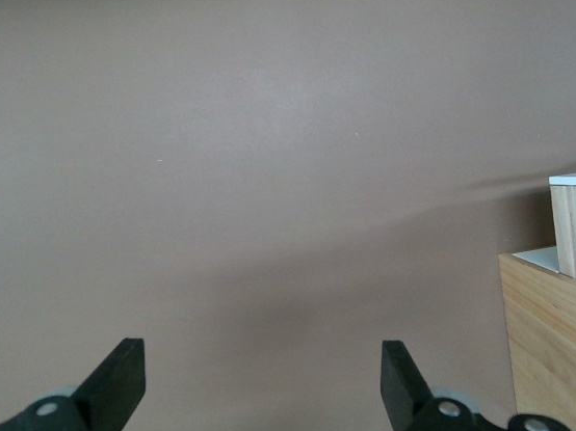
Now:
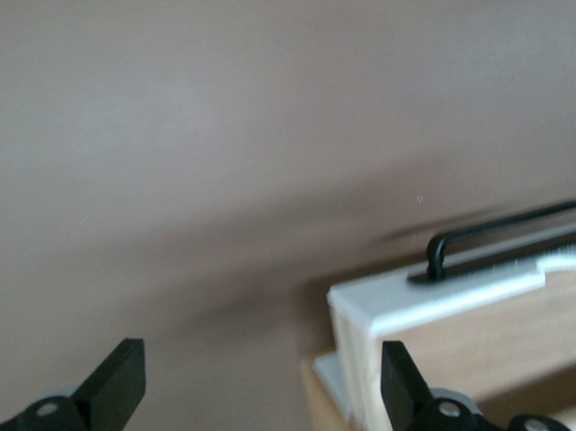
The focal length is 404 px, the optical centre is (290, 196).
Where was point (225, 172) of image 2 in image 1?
[453, 104]
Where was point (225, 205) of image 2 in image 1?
[451, 128]
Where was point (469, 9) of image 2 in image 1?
out of view
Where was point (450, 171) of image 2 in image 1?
out of view
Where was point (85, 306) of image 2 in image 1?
[350, 193]
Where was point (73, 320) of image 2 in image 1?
[341, 201]
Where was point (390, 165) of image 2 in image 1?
out of view
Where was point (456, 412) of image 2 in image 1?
on the gripper
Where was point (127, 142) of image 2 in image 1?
[387, 79]
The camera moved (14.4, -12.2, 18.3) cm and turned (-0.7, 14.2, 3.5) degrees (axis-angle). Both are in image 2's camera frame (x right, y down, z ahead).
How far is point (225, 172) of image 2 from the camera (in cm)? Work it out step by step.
In image 1: (453, 104)
Lens distortion: small
Corrected for the turn = (453, 104) rotated by (0.7, -14.2, -3.5) degrees = (340, 98)
Shift in x = 340 - 225 = 115 px
Pixels from centre = 340 - 290 = 50 px
Depth = (focal length * move right - pixels from centre * move ahead) / shift = (404 * 14.4 - 50 * 18.3) / 115 = (5817.6 - 915) / 115 = 4902.6 / 115 = 42.6 cm
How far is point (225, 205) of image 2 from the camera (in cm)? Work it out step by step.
In image 1: (451, 128)
Lens distortion: small
Corrected for the turn = (451, 128) rotated by (0.7, -14.2, -3.5) degrees = (339, 121)
Shift in x = 339 - 225 = 114 px
Pixels from centre = 339 - 290 = 49 px
Depth = (focal length * move right - pixels from centre * move ahead) / shift = (404 * 14.4 - 49 * 18.3) / 114 = (5817.6 - 896.7) / 114 = 4920.9 / 114 = 43.2 cm
